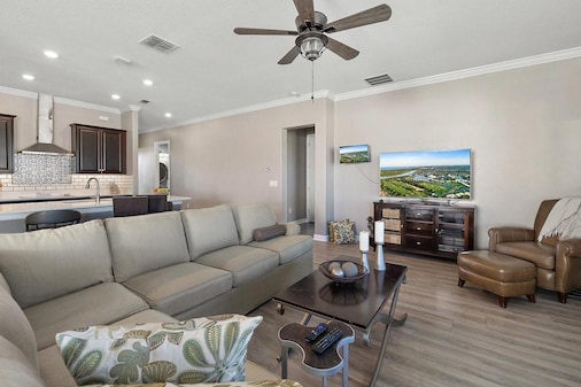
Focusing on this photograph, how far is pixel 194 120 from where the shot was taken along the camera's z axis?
7139mm

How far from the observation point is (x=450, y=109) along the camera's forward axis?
13.0 ft

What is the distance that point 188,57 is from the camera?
3.53 meters

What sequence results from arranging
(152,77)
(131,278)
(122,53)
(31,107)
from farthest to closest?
1. (31,107)
2. (152,77)
3. (122,53)
4. (131,278)

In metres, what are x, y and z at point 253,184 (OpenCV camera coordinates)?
(-0.81, -0.23, 6.14)

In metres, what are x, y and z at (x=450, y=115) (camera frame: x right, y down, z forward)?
(2.44, -1.20, 3.96)

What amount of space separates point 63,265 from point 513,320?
3.37 metres

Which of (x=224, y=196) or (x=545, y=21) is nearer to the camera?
(x=545, y=21)

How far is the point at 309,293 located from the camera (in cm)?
181

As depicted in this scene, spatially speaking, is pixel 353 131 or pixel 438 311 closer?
pixel 438 311

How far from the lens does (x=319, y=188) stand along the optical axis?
5.10 m

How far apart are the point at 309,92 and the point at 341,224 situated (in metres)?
2.49

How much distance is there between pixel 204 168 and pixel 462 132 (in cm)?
569

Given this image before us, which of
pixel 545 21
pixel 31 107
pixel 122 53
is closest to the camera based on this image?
pixel 545 21

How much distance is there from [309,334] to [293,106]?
4.63 metres

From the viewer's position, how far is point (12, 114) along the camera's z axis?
4.96 metres

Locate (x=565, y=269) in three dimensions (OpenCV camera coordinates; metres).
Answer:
(2.48, 0.68, 2.37)

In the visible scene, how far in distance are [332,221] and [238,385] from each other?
463 cm

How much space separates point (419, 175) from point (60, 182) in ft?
22.1

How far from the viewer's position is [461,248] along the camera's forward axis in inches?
144

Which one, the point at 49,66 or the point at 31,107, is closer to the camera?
the point at 49,66

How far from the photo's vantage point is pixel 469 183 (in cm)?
381

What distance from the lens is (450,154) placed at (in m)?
3.89
